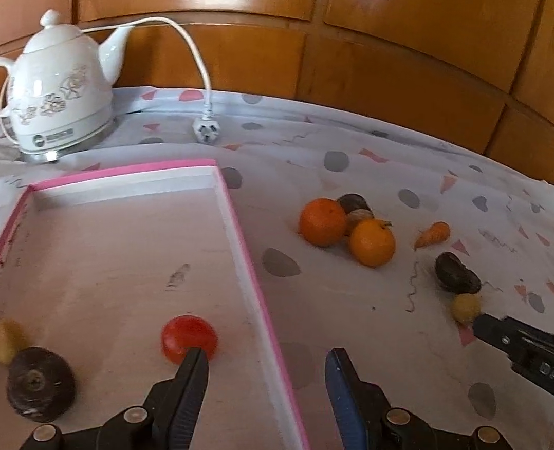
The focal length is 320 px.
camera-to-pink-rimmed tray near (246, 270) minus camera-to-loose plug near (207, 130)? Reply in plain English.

I'd say -0.180 meters.

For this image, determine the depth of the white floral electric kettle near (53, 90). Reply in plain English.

Roughly 0.273 meters from the viewpoint.

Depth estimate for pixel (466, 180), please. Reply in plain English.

Around 0.383 meters.

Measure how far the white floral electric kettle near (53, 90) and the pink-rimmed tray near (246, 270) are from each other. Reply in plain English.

Roughly 0.315 meters in a straight line.

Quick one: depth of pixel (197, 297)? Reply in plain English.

Roughly 0.196 meters from the viewpoint.

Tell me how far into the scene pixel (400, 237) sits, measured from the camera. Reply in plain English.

About 0.299 meters from the camera.

